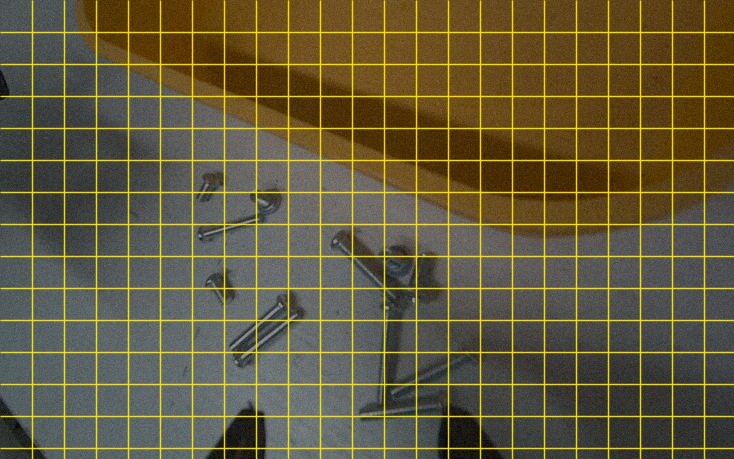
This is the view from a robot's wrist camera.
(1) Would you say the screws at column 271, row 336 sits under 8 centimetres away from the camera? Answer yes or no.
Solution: No
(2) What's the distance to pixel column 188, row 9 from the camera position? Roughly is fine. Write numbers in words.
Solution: Twenty-one centimetres
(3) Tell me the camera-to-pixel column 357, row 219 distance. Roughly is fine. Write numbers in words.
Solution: Seventeen centimetres
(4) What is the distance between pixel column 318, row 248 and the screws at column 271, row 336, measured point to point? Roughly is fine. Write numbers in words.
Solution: Four centimetres
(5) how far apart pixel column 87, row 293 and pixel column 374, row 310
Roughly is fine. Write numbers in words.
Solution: Sixteen centimetres
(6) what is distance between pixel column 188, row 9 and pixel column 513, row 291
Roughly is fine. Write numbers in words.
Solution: Twenty-one centimetres
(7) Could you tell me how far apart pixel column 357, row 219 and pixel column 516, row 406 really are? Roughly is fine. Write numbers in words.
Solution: Eight centimetres
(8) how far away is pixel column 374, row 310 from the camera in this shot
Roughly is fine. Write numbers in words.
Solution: Sixteen centimetres
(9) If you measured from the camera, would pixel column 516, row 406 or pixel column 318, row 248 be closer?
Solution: Pixel column 516, row 406
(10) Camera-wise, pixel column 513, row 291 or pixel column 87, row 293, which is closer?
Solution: Pixel column 513, row 291
